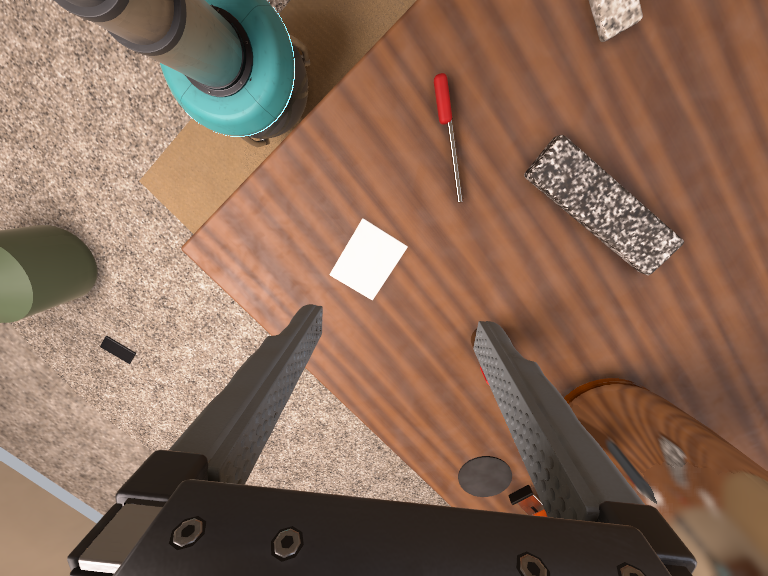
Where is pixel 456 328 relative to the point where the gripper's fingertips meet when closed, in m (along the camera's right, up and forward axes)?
(0.141, -0.062, 0.484)

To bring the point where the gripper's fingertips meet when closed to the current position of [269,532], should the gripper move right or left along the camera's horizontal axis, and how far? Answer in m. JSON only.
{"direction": "left", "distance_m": 0.026}

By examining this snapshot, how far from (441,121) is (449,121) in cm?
1.3

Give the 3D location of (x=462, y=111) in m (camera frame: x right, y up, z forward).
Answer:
(0.130, 0.291, 0.522)

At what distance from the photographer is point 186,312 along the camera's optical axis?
1489 mm

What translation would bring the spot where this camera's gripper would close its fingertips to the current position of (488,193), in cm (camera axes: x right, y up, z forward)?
(17.8, 18.9, 39.5)

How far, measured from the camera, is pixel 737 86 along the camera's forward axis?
0.50 m

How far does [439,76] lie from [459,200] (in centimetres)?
19.1

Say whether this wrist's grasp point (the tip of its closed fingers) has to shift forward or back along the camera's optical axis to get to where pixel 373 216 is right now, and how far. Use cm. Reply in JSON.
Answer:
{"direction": "forward", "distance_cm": 41.6}

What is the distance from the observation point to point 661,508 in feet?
1.37

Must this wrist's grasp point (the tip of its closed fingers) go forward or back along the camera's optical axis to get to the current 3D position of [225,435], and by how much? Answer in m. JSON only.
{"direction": "back", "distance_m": 0.088}

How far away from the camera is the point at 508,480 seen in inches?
30.36

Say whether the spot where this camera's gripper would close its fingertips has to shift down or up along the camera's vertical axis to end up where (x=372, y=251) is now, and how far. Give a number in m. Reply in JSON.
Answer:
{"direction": "up", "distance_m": 0.090}

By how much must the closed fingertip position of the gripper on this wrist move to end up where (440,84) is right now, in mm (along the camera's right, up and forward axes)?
(80, 338, 326)

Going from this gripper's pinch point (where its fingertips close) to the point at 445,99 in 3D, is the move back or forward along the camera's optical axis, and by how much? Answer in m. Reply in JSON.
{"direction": "forward", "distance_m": 0.332}

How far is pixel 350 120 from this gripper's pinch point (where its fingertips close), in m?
0.48

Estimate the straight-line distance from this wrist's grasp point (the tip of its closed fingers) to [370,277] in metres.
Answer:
0.45

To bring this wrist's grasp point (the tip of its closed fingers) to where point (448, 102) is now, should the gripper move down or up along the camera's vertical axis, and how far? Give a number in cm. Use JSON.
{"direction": "up", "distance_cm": 31.5}

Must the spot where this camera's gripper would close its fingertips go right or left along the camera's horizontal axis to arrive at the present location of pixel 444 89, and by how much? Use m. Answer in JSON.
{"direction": "right", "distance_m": 0.087}
